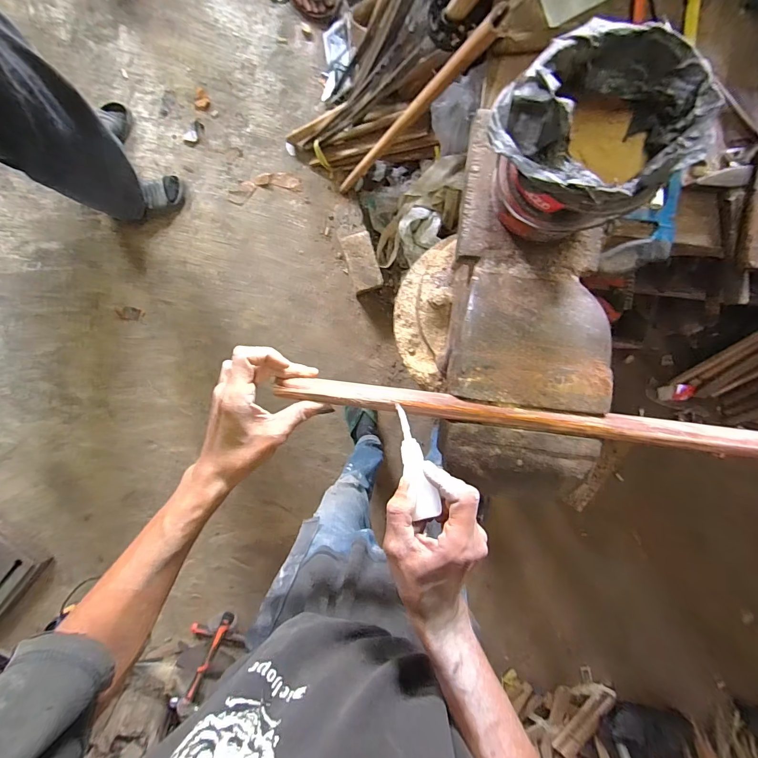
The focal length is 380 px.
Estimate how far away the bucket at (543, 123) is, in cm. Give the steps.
Opposite edges: (488, 124), (716, 124)
Actual size ≈ 18.9 cm
Apparent size = 716 − 488 = 228 px
Depth = focal length × actual size ÷ apparent size = 380 × 18.9 ÷ 228 = 31.5 cm
